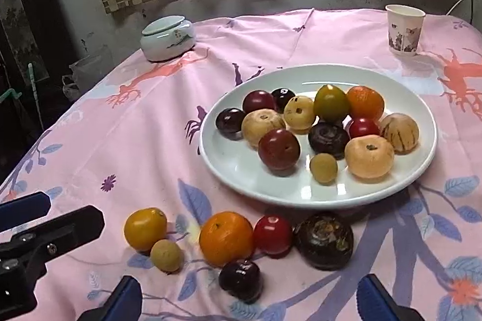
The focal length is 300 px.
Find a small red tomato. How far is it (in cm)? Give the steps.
Position in the image: (273, 234)
Edge pixels: (253, 235), (293, 235)
Apparent size = 293 - 253 = 40 px
True size ≈ 3.0 cm
Depth = focal length × true size / apparent size = 300 × 3.0 / 40 = 22.5 cm
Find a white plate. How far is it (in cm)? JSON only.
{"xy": [231, 162], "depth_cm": 31.6}
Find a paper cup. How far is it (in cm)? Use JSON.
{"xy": [405, 21], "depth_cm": 38.5}
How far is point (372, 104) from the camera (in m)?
0.293
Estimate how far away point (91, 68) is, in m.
1.047
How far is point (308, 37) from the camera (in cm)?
54.4
